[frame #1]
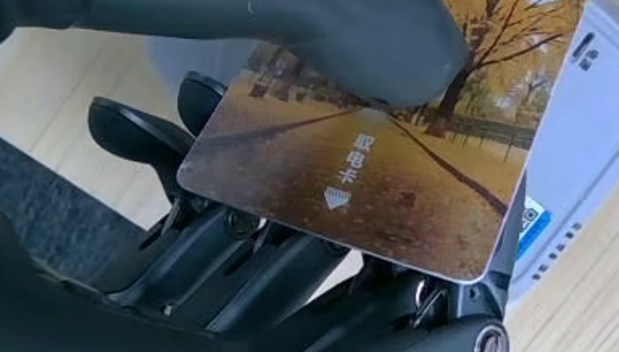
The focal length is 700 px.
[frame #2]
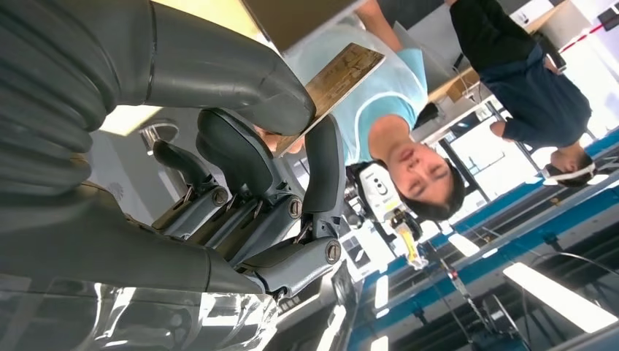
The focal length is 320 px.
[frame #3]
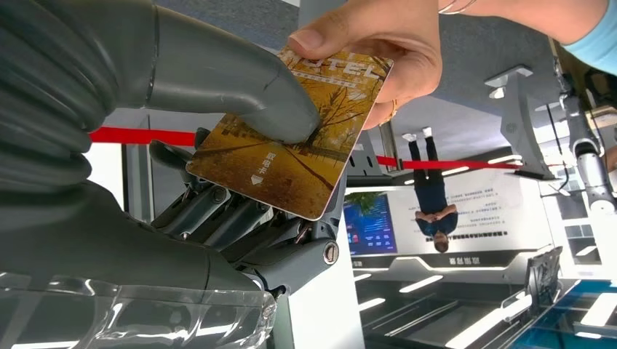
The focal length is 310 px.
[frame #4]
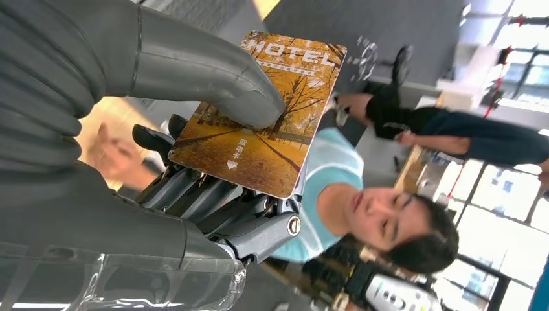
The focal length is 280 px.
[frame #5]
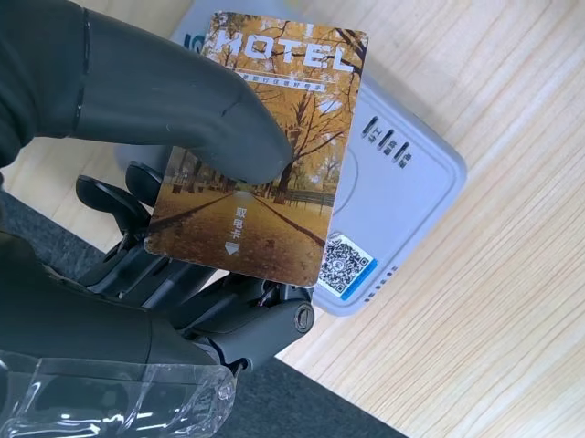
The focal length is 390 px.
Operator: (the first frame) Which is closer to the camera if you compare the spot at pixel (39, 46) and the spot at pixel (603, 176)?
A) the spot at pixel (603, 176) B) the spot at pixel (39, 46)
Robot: A) the spot at pixel (603, 176)
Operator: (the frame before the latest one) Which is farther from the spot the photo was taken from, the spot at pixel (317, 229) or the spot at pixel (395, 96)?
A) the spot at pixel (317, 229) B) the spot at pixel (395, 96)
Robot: B) the spot at pixel (395, 96)
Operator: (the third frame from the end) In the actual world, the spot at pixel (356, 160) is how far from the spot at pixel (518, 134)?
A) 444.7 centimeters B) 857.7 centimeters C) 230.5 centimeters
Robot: C) 230.5 centimeters
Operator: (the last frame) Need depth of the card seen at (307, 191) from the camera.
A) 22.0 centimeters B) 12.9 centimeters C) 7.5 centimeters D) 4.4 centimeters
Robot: B) 12.9 centimeters
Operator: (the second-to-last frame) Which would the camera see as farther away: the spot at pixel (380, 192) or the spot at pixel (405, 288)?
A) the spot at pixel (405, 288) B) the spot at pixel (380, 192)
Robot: A) the spot at pixel (405, 288)
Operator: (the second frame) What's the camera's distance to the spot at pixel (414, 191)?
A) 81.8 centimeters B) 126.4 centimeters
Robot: A) 81.8 centimeters
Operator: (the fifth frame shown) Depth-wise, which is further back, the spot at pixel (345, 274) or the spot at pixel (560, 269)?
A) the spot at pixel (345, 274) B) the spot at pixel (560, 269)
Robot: B) the spot at pixel (560, 269)
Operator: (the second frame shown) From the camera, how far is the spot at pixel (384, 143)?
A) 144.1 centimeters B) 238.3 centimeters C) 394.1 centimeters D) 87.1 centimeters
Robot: D) 87.1 centimeters
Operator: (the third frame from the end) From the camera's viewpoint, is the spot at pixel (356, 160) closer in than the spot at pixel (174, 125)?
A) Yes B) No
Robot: A) Yes
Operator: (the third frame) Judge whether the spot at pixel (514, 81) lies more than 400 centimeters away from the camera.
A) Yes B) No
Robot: B) No
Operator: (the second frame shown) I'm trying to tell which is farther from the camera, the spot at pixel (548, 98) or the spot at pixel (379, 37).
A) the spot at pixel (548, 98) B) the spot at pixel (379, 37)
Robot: A) the spot at pixel (548, 98)
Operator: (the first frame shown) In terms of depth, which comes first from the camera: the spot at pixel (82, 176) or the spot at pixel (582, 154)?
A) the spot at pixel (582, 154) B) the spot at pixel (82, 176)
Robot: A) the spot at pixel (582, 154)
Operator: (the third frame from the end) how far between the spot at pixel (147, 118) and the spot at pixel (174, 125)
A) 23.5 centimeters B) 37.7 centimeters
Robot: A) 23.5 centimeters
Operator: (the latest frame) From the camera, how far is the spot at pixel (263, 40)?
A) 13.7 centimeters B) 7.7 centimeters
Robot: A) 13.7 centimeters
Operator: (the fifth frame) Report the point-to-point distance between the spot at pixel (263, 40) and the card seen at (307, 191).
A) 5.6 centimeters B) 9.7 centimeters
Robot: A) 5.6 centimeters
